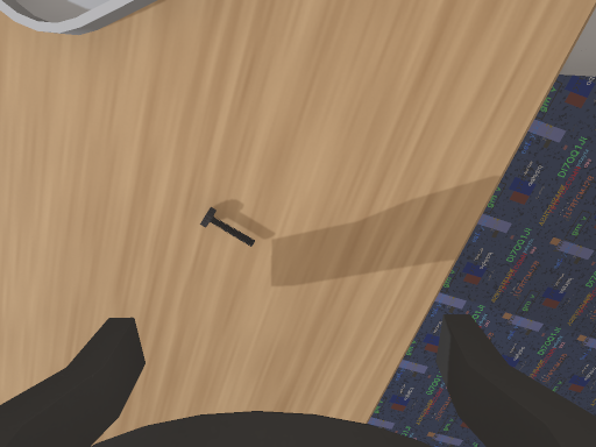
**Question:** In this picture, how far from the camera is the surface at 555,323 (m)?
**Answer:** Roughly 0.962 metres

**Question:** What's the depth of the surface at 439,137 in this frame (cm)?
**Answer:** Roughly 13.0 centimetres

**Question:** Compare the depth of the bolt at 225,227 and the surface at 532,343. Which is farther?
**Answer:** The surface at 532,343

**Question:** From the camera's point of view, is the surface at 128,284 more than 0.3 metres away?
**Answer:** No

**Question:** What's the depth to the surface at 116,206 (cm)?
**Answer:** Roughly 13.9 centimetres

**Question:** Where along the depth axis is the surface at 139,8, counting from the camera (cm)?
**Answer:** Roughly 11.5 centimetres

